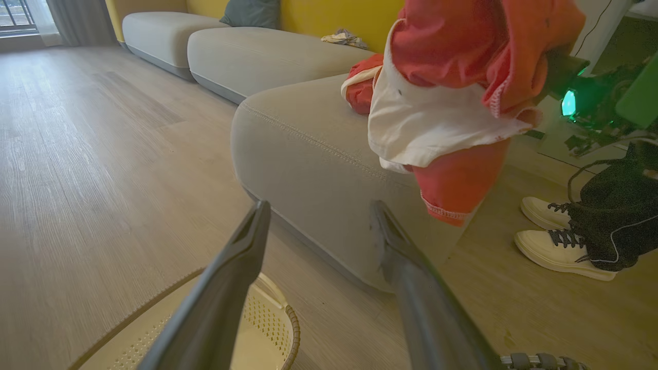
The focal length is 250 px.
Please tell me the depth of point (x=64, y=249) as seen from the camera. ~60.8 centimetres
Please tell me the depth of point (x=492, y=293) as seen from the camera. ~63.7 centimetres
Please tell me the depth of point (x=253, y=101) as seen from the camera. ~60.0 centimetres
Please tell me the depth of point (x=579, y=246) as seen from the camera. ~67.4 centimetres
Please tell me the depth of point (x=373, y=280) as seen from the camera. ~47.7 centimetres
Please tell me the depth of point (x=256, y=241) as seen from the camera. ~8.7 centimetres
